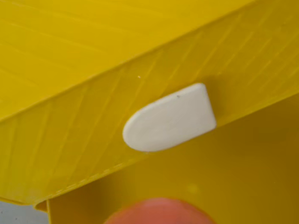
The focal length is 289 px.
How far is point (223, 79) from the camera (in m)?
0.117
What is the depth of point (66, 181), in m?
0.147
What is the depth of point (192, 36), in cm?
9.4
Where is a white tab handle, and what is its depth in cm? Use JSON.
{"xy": [169, 119], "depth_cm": 11.5}
